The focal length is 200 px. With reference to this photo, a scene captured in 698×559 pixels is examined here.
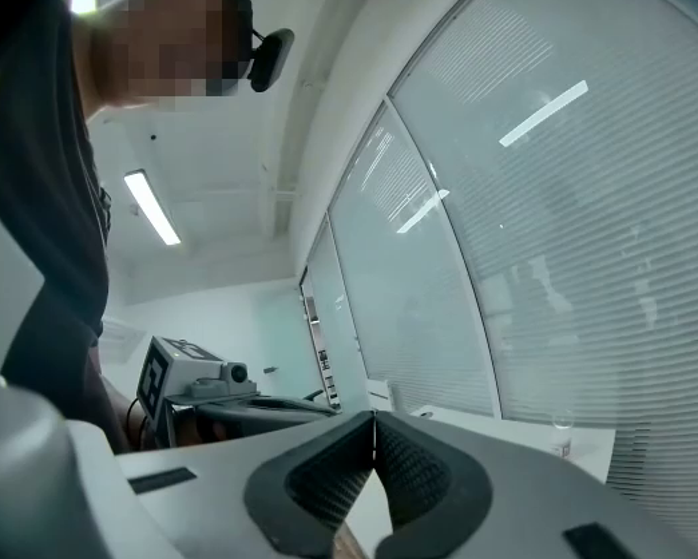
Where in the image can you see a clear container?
(563,432)

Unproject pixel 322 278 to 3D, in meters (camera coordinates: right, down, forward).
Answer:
(-0.271, -0.008, 2.124)

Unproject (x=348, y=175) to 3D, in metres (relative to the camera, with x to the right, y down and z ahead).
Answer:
(-0.018, -0.749, 1.415)

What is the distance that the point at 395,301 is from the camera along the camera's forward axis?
1032 millimetres

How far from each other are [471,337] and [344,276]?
1.119 metres

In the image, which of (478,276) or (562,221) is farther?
(478,276)

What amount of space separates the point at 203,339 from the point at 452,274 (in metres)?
3.366

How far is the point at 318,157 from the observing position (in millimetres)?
1889

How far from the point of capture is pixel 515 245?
470 millimetres

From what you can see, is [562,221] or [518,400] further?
[518,400]

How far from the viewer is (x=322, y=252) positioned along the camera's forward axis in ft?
6.723

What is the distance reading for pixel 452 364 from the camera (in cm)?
69.5

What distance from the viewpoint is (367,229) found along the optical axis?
1.236 metres

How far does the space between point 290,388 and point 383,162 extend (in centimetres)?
305.2

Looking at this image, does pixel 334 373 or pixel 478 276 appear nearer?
pixel 478 276

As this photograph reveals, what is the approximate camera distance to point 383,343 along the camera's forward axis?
1.172 m

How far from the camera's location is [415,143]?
0.796 m

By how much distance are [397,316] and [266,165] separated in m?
2.348
